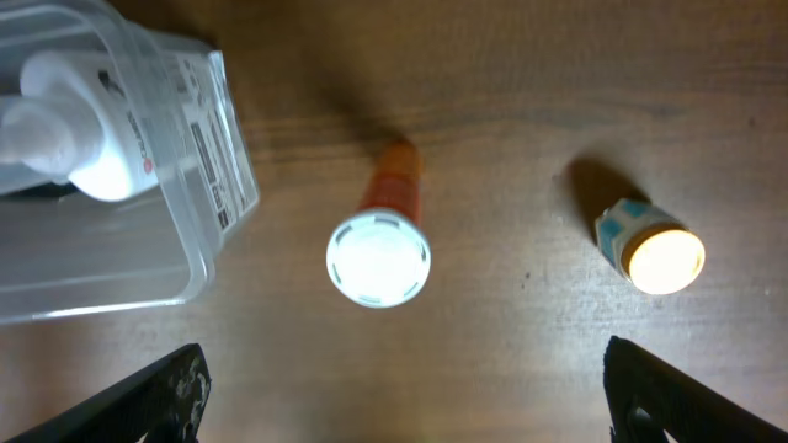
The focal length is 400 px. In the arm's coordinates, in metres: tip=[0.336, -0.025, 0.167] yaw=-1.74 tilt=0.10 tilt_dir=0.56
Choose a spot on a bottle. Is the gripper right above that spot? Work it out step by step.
Bottle: pixel (69, 128)
Where the gripper would land: (398, 284)
Error right in the picture ≈ -0.123 m
Error up in the picture ≈ 0.047 m
Picture right, in the arm's axes = (cos(yaw), sin(yaw)) = (cos(-1.74), sin(-1.74)) = (-0.168, -0.986)
Picture up, in the arm's axes = (-sin(yaw), cos(yaw)) = (0.986, -0.168)
Move = error right × picture right + error up × picture up = -0.123 × (-0.168, -0.986) + 0.047 × (0.986, -0.168) = (0.067, 0.113) m
Target = tip + move = (0.336, -0.025) + (0.067, 0.113) = (0.403, 0.088) m
Distance to move = √(0.067² + 0.113²) = 0.131 m
Lined up (within 0.02 m)? 0.131 ≥ 0.02, so no
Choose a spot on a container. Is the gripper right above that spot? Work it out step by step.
Container: pixel (653, 250)
Where the gripper would land: (398, 284)
Error right in the picture ≈ 0.133 m
Error up in the picture ≈ -0.022 m (measured in the arm's xy plane; from this camera angle, the point appears above the landing spot)
Picture right, in the arm's axes = (cos(yaw), sin(yaw)) = (cos(-1.74), sin(-1.74)) = (-0.168, -0.986)
Picture up, in the arm's axes = (-sin(yaw), cos(yaw)) = (0.986, -0.168)
Move = error right × picture right + error up × picture up = 0.133 × (-0.168, -0.986) + (-0.022) × (0.986, -0.168) = (-0.044, -0.127) m
Target = tip + move = (0.336, -0.025) + (-0.044, -0.127) = (0.292, -0.152) m
Distance to move = √((-0.044)² + (-0.127)²) = 0.134 m
Lined up (within 0.02 m)? 0.134 ≥ 0.02, so no
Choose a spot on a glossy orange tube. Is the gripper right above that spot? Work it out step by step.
Glossy orange tube: pixel (395, 183)
Where the gripper would land: (398, 284)
Error right in the picture ≈ -0.004 m
Error up in the picture ≈ 0.022 m
Picture right, in the arm's axes = (cos(yaw), sin(yaw)) = (cos(-1.74), sin(-1.74)) = (-0.168, -0.986)
Picture up, in the arm's axes = (-sin(yaw), cos(yaw)) = (0.986, -0.168)
Move = error right × picture right + error up × picture up = -0.004 × (-0.168, -0.986) + 0.022 × (0.986, -0.168) = (0.022, 0.000) m
Target = tip + move = (0.336, -0.025) + (0.022, 0.000) = (0.358, -0.025) m
Distance to move = √(0.022² + 0.000²) = 0.022 m
Lined up (within 0.02 m)? 0.022 ≥ 0.02, so no
